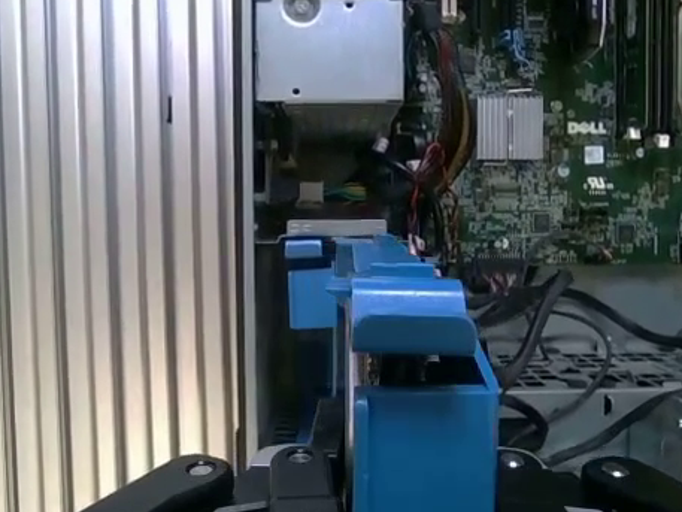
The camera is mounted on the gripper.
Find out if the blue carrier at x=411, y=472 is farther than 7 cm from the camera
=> Yes.
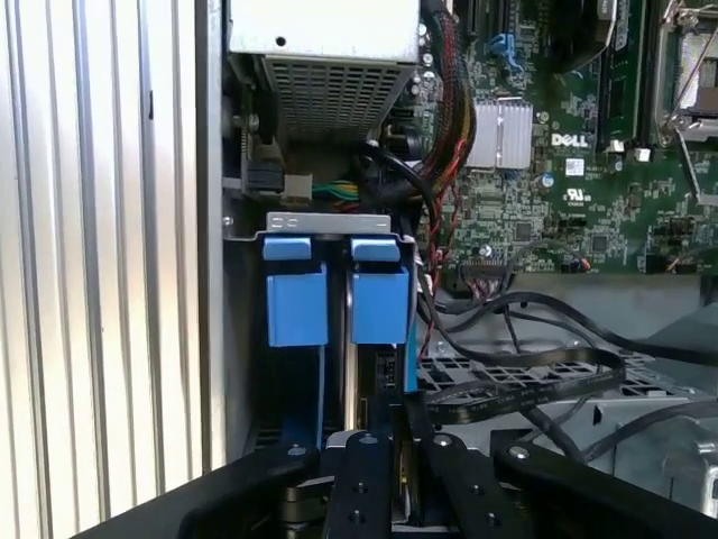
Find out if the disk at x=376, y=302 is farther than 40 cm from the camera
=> No.
